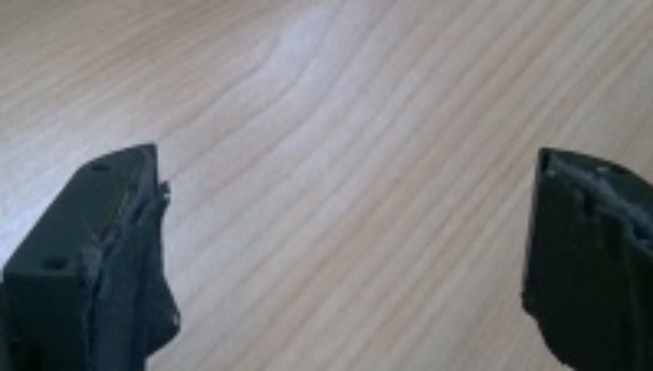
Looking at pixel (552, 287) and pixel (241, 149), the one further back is pixel (241, 149).
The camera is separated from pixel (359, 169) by 18.8 cm.
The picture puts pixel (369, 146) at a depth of 19.2 cm.
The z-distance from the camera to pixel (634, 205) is 8.6 cm.
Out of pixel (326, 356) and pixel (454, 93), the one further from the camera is pixel (454, 93).
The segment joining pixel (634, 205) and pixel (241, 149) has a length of 10.8 cm.
